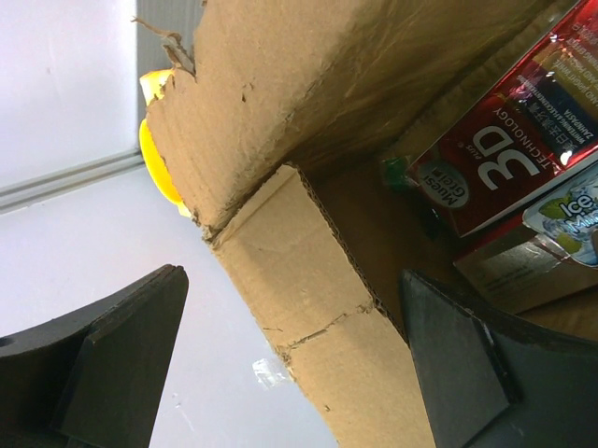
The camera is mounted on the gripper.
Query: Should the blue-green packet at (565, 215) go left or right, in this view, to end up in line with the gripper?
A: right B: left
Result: B
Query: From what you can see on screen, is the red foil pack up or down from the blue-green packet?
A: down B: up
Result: B
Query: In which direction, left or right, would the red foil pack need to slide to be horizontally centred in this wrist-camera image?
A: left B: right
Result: A
